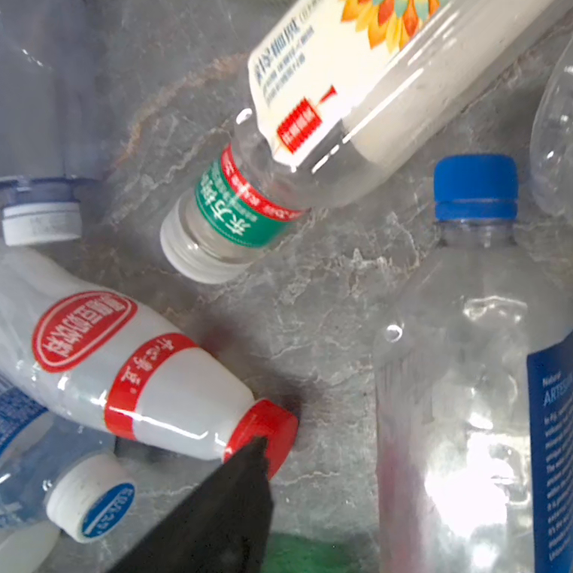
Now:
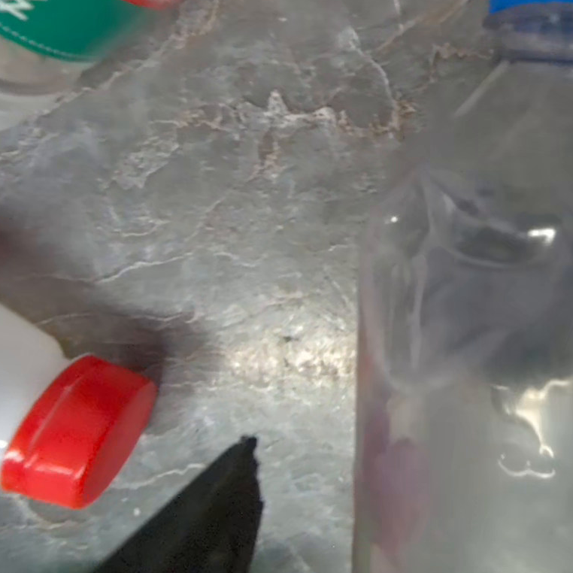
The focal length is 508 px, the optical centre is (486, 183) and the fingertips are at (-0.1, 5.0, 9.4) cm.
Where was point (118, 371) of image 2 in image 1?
[278, 409]
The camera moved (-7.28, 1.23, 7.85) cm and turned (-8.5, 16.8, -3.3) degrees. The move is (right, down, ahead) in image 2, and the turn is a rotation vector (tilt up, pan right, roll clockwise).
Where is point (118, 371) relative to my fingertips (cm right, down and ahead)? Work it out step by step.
Match in image 1: (278, 409)
Lens distortion: small
With the camera's turn undone = (278, 409) rotated by (8.5, -16.8, 3.3) degrees = (80, 338)
Parallax in x = 80 − 118 = -38 px
Pixels from centre = 80 − 486 = -406 px
Depth = (focal length × move right − pixels from centre × move ahead) / parallax = (508 × (-7.28) − (-406) × 7.85) / (-38) = (-3698.24 − (-3187.1)) / (-38) = -511.14 / (-38) = 13.5 cm
Right of the camera ≈ -9.9 cm
Down from the camera ≈ 4.7 cm
From the fingertips = (right, down, depth) − fingertips = (-9.9, 4.7, 13.5) − (-0.1, 5.0, 9.4) = (-9.8, -0.3, 4.1) cm
Would closing now pinch that exact spot? no
